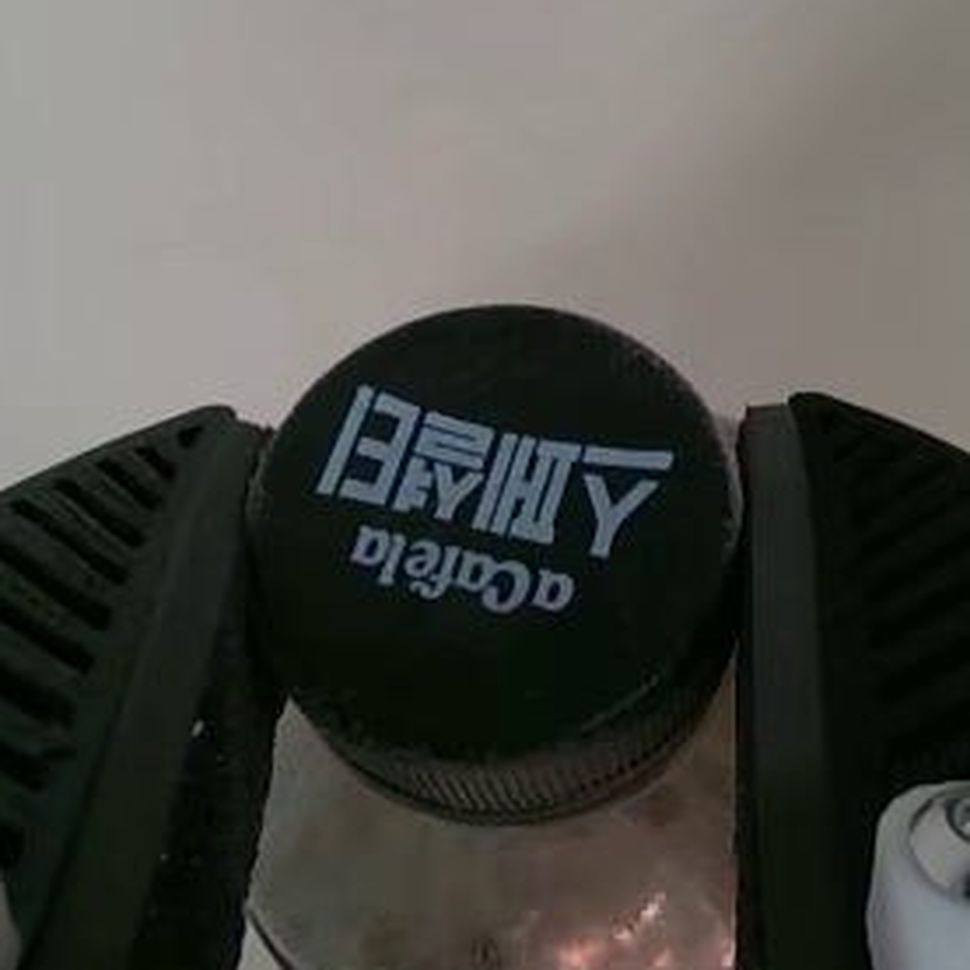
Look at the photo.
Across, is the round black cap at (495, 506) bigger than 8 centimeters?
no
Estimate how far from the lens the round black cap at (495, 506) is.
It's 4.4 inches away.
